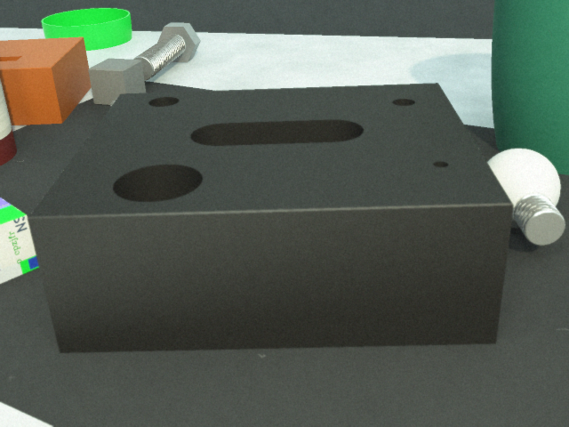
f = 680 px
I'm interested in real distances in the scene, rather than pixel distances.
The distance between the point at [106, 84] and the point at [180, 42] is 112 mm.
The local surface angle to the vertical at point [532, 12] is 1°.
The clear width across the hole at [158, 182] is 32 mm.
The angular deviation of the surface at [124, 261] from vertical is 0°.
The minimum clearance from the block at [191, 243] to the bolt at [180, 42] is 193 mm.
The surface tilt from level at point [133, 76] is 90°.
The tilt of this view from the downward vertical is 62°.
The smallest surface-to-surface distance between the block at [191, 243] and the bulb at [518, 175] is 12 mm.
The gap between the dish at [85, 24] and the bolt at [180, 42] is 78 mm.
